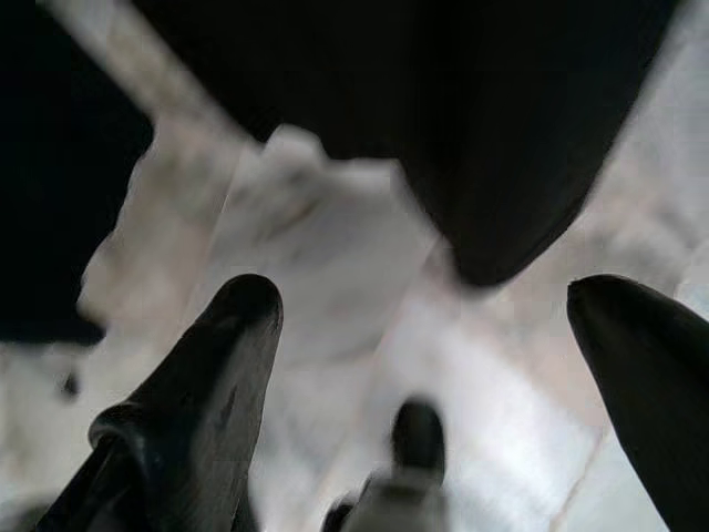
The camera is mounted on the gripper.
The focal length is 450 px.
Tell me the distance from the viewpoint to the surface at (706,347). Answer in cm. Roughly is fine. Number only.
7

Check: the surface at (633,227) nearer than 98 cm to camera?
yes

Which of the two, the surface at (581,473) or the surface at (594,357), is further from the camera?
surface at (581,473)

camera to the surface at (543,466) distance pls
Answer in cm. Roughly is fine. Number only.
58

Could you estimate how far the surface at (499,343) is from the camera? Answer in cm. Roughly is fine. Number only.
62

